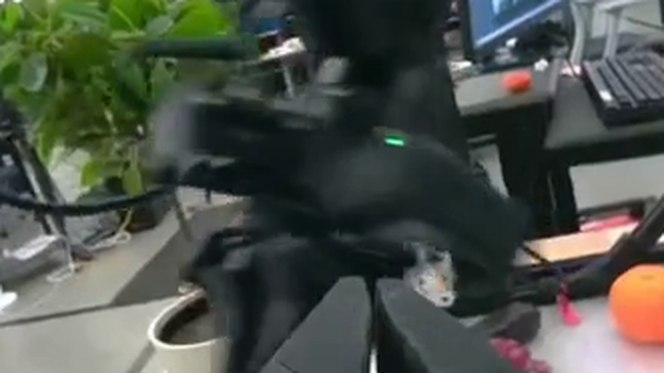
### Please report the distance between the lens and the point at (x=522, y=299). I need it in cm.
72.4 cm from the camera.

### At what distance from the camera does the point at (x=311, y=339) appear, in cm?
8.0 cm.

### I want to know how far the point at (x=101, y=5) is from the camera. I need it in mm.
Somewhere near 473 mm.

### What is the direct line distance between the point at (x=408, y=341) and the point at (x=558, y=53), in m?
Looks like 1.291 m.

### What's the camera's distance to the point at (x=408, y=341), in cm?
8.2 cm.

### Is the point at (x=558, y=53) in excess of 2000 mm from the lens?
No

